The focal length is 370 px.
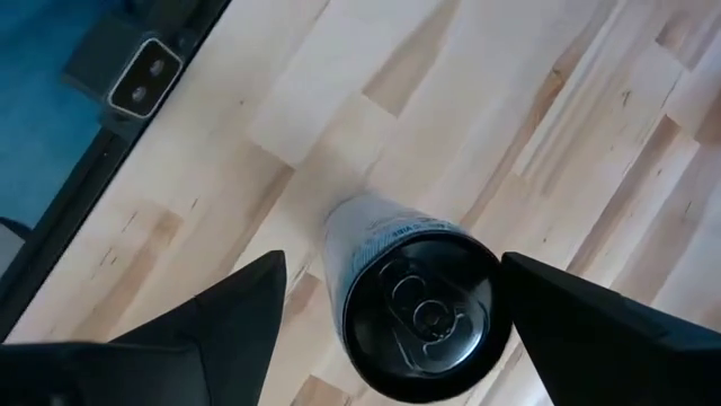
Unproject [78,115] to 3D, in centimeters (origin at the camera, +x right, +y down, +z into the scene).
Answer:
(-18.3, -5.5, 22.8)

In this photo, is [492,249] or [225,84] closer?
[225,84]

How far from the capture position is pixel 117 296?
24.1 centimetres

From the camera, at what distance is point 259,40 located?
24.1 centimetres

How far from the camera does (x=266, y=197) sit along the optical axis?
25.1cm

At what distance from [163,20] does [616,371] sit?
275 millimetres

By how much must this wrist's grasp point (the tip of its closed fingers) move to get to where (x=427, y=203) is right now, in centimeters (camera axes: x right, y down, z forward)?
(3.3, -1.8, 16.1)

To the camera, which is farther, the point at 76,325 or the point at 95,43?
the point at 76,325

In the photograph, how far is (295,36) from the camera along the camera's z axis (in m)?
0.245

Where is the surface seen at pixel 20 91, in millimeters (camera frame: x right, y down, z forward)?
(-214, -68, 222)

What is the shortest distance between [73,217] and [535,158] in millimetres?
325

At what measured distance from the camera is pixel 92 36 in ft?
0.608

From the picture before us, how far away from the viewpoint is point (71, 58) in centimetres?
18.5

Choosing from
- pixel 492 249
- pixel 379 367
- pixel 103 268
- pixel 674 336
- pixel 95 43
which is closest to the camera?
pixel 674 336

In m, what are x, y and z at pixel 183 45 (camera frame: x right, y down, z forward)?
(-0.118, -0.100, 0.230)

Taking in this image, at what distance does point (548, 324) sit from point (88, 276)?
0.273 meters

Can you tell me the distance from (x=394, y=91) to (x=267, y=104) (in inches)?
3.49

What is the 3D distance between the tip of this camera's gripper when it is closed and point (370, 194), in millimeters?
155

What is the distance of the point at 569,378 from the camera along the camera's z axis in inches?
3.09

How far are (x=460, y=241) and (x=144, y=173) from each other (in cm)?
21.9

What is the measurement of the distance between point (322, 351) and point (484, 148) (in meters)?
0.193

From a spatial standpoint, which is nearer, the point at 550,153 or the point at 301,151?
the point at 301,151

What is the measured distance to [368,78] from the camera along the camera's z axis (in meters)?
0.255

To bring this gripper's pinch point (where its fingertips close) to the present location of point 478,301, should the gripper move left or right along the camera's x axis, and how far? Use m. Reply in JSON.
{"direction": "right", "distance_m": 0.021}

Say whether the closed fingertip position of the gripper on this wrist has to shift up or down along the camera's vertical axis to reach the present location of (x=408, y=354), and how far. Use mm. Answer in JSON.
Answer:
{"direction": "down", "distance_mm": 25}

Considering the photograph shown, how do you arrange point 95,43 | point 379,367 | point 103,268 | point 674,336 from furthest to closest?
point 103,268 → point 95,43 → point 379,367 → point 674,336

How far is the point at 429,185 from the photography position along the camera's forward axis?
0.269 metres
